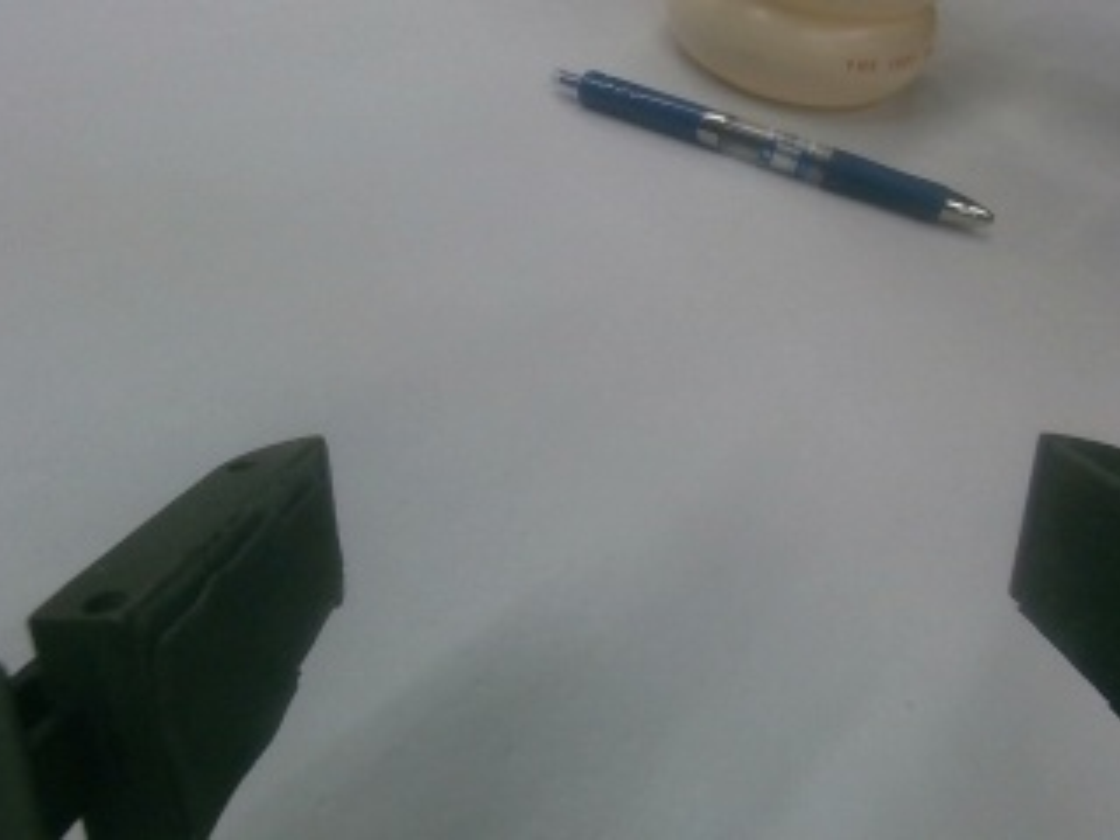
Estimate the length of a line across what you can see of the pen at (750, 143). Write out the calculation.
Real span ≈ 15.1 cm
Opposite edges: (554, 79), (993, 223)
Apparent span = sqrt((993 - 554)^2 + (223 - 79)^2) = 462 px
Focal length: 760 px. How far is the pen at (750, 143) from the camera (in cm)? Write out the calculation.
Depth = focal length * real span / apparent span = 760 * 15.1 / 462 = 24.8 cm
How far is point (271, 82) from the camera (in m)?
0.243
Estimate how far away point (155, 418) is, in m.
0.158
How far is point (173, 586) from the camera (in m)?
0.062
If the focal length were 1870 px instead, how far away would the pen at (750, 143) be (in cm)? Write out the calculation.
Depth = focal length * real span / apparent span = 1870 * 15.1 / 462 = 61.1 cm
